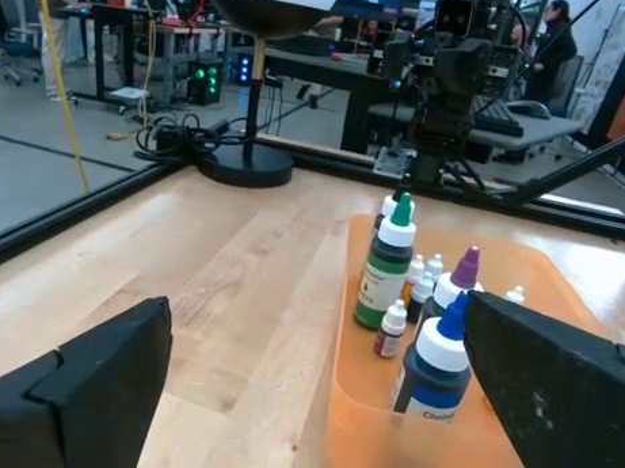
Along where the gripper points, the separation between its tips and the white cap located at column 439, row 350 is 92 millimetres.
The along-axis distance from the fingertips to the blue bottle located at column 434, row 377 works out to 90 millimetres.
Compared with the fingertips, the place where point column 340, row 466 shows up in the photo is lower.
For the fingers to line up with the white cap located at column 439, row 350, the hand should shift 74 millimetres to the right.
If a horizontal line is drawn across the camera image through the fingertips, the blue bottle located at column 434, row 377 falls below it.
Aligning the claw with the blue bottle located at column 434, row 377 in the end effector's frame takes 73 millimetres to the right and 95 millimetres down.
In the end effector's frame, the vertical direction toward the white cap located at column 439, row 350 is down.
